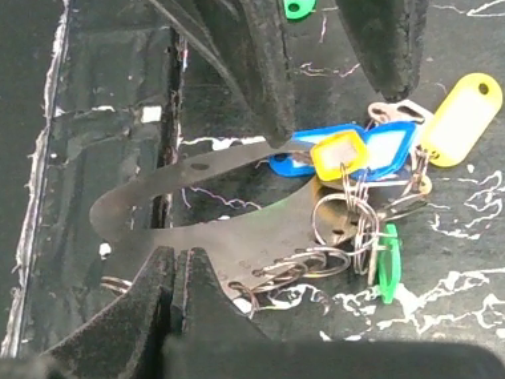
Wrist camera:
### Would you mind estimating how wide the yellow tag seen at (471, 105) is, in m? A rough figure will do.
~0.02 m

### I'd like to know the distance between the green-tagged key seen at (299, 11) and the yellow tag seen at (471, 105). Measure in m. A rough figure will do.
~0.10 m

### Quick one: depth of the green-tagged key seen at (299, 11), in m? A rough figure will do.
~0.30 m

